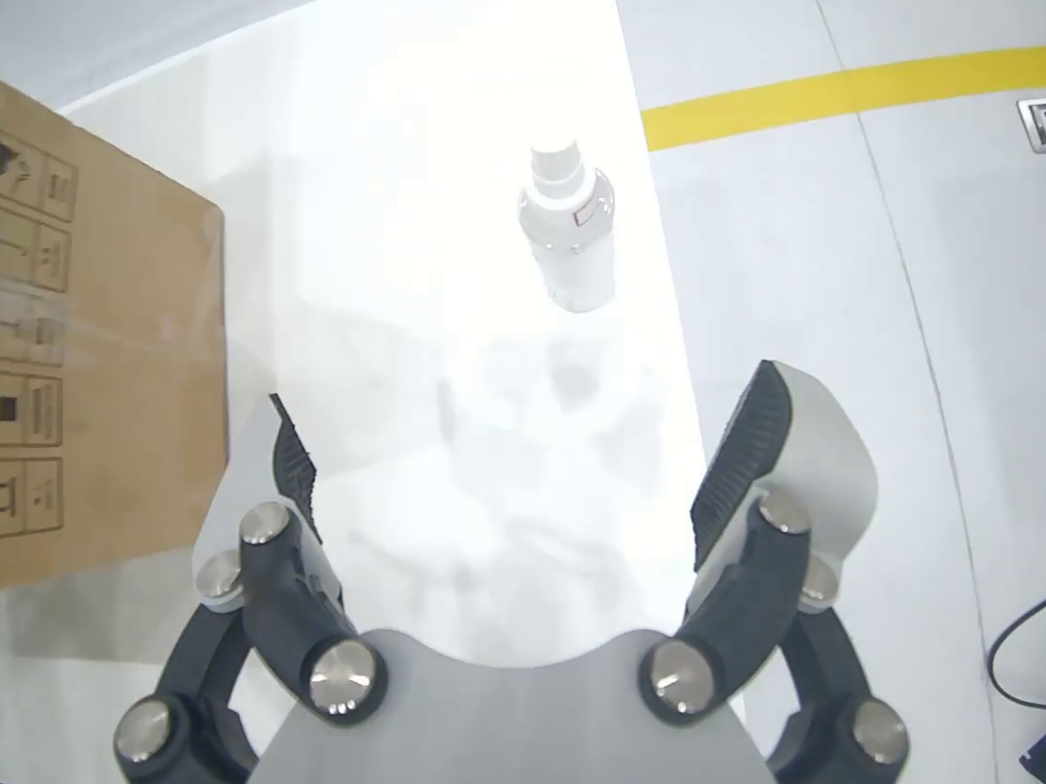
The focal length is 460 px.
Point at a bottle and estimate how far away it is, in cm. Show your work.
Position in the image: (566, 224)
Opposite edges: (521, 225), (613, 224)
Size in pixels = √((613 - 521)² + (225 - 224)²) = 92 px
Real size ≈ 3.7 cm
Depth = focal length · real size / size in pixels = 460 · 3.7 / 92 = 18.5 cm
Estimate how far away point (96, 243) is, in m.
0.23
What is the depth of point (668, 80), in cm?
92.7
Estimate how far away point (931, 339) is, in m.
0.75
